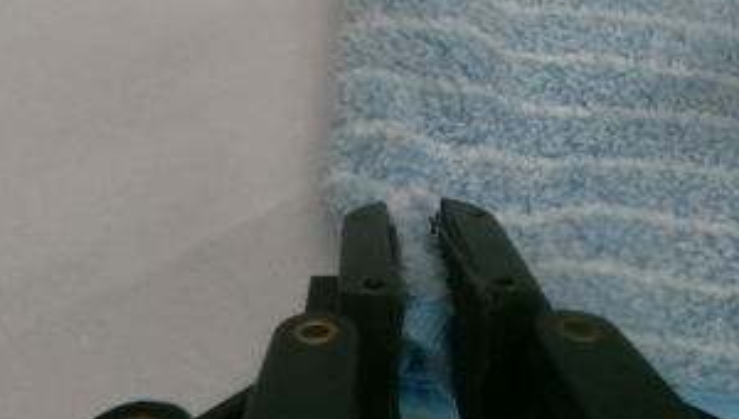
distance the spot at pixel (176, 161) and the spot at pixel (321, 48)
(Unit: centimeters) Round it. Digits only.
5
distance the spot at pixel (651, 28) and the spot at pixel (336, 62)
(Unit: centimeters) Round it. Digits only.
9
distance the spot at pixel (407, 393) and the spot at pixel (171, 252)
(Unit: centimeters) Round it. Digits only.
6
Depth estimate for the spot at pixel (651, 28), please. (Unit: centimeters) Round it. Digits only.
15
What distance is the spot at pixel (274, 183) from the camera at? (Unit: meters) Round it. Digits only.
0.13
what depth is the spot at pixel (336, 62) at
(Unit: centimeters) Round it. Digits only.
13
